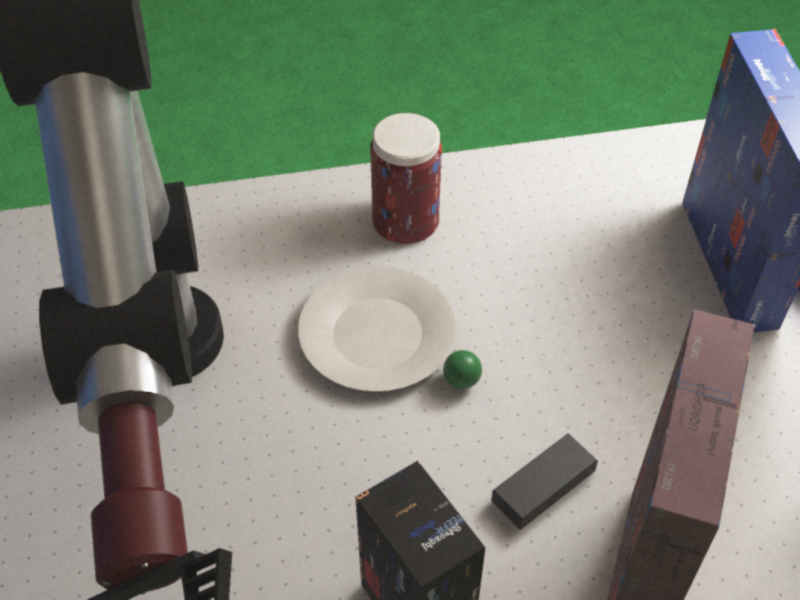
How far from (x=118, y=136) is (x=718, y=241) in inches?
28.88

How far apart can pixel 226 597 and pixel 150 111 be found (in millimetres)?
2305

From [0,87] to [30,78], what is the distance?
2307 millimetres

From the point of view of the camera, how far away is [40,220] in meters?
1.339

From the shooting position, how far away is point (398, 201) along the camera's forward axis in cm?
125.0

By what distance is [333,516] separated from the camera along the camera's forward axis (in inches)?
42.47

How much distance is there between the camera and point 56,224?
81.6 cm

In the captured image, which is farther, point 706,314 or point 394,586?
point 394,586

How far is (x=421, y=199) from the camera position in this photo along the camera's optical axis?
1.252m

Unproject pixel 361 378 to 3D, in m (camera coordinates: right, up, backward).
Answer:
(-0.042, -0.086, -1.171)

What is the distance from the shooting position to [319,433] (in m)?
1.141

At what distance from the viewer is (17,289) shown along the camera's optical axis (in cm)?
126.8

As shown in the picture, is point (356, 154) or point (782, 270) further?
point (356, 154)

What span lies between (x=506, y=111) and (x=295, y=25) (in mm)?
689

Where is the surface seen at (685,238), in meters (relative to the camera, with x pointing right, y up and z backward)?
(0.350, 0.075, -1.318)

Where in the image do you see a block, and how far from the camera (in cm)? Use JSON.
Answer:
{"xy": [544, 481], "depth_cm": 107.7}

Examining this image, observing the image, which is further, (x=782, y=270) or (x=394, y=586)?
(x=782, y=270)

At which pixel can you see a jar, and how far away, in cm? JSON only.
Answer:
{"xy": [405, 178], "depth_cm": 122.0}

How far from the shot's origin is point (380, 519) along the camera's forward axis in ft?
2.900
